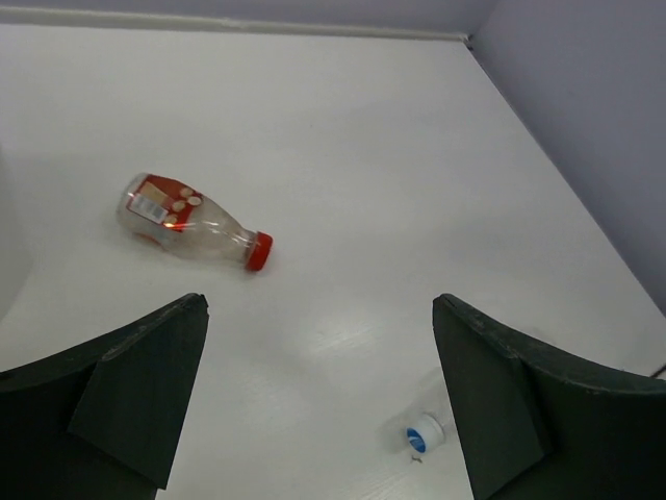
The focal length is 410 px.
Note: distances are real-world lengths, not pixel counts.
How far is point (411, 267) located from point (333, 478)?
255mm

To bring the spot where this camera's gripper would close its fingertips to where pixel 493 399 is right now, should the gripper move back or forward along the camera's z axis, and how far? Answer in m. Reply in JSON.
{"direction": "back", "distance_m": 0.055}

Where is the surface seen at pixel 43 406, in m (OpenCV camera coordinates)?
(-0.049, 0.025, 0.067)

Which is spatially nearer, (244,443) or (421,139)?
(244,443)

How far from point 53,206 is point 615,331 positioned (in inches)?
28.67

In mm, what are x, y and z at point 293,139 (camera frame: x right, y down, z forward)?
(-56, -156, 542)

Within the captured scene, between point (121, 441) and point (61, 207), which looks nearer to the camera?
point (121, 441)

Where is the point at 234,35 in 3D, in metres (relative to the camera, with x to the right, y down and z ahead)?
(-0.150, -0.326, 0.599)

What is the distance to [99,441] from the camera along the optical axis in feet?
0.270

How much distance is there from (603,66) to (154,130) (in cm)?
72.8

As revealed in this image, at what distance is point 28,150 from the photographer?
0.407 meters

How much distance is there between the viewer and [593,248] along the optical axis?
2.183 ft

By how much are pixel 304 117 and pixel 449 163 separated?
235 millimetres

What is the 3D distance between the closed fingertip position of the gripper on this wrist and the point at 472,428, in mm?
66

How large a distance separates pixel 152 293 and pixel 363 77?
481 millimetres

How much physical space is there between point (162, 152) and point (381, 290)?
0.296 meters

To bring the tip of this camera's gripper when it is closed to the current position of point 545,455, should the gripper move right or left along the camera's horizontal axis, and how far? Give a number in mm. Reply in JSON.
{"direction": "right", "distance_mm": 43}

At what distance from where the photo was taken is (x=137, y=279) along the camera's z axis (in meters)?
0.386

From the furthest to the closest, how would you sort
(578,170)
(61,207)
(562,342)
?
(578,170) → (562,342) → (61,207)

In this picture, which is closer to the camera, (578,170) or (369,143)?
(369,143)

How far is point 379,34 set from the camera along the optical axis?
75.3 cm

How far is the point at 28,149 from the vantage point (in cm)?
40.7

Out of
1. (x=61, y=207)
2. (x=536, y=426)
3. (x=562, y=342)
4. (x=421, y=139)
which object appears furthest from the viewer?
(x=421, y=139)

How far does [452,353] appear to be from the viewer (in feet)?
0.416

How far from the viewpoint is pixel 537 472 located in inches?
2.95

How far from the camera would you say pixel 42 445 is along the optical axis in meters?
0.067

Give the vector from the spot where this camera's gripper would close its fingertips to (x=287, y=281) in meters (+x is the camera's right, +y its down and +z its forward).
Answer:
(-0.046, 0.012, 0.291)
